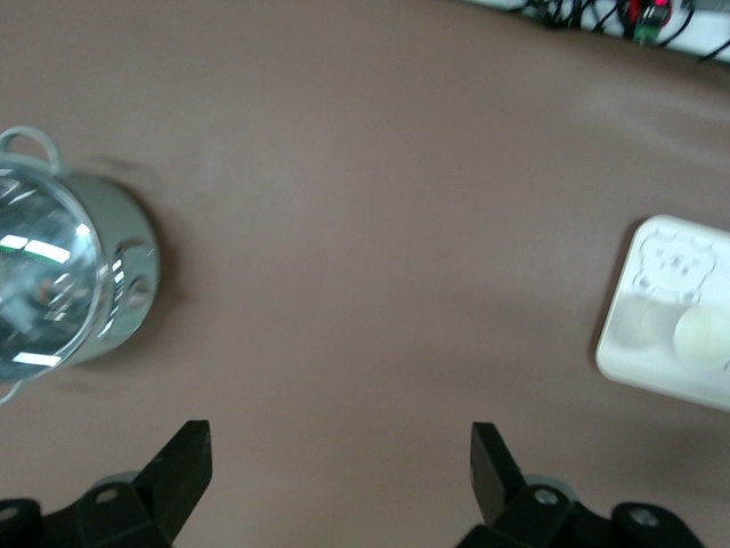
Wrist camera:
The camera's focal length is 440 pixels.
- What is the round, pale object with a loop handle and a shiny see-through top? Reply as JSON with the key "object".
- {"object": "pot with a glass lid"}
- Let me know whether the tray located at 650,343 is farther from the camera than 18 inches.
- Yes
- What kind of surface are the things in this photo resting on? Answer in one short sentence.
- They are resting on a plain, smooth brownish surface.
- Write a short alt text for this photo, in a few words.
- Robot gripper above a few household items
